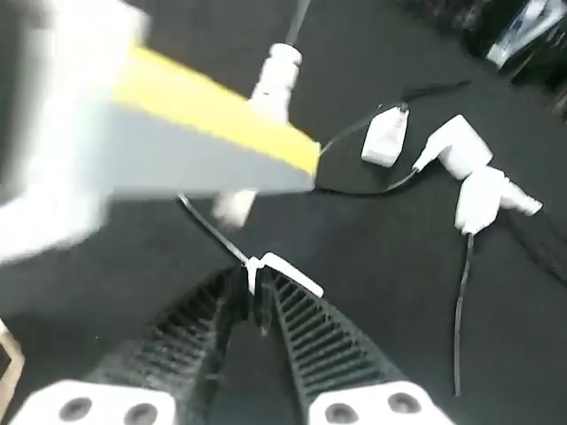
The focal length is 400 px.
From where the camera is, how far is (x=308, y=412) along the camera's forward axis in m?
0.078

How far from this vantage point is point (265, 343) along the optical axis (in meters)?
0.274

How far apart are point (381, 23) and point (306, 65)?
10.5 cm

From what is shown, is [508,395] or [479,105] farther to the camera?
[479,105]

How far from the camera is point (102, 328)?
26.2 centimetres

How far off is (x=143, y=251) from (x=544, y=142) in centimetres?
37.3

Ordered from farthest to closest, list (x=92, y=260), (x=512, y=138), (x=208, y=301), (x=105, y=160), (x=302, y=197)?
(x=512, y=138), (x=302, y=197), (x=92, y=260), (x=208, y=301), (x=105, y=160)

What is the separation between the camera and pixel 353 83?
0.378 meters

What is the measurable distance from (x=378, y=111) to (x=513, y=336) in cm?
21.3

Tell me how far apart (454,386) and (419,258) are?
0.300ft

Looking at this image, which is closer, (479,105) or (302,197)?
(302,197)

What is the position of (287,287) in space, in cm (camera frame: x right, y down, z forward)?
(0.2, 2.3, 11.6)

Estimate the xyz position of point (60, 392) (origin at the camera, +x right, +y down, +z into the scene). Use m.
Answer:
(-0.040, 0.034, 0.075)

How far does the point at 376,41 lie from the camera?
0.406 meters

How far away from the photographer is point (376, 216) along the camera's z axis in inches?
12.78

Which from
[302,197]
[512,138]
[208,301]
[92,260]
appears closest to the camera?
[208,301]

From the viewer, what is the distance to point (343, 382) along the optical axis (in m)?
0.083

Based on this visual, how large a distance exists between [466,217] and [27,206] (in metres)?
0.331

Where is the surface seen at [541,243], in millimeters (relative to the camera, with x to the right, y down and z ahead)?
(219, 30, 337)

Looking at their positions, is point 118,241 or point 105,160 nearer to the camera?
point 105,160

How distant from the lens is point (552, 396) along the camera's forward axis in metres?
0.287

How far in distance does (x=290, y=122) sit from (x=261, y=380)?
206 mm

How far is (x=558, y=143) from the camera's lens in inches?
15.14
